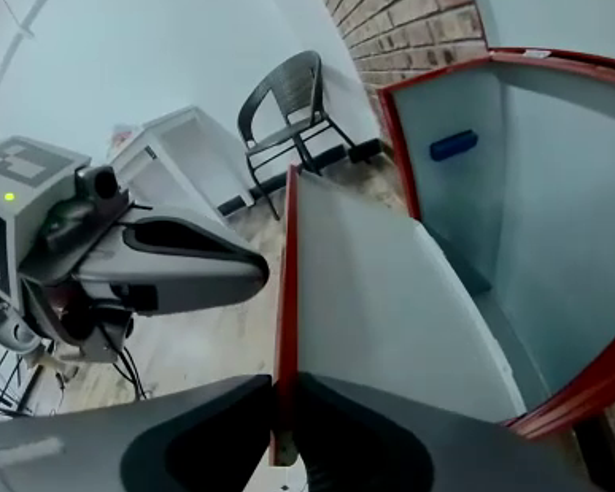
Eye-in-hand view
The range from the camera to the surface at x=159, y=100 is 120 cm.
Seen from the camera, the surface at x=266, y=142 lies at a depth of 106 cm.
The z-distance from the camera to the surface at x=88, y=129 is 122 cm.
The camera sees the surface at x=191, y=327 at a depth of 96 cm.
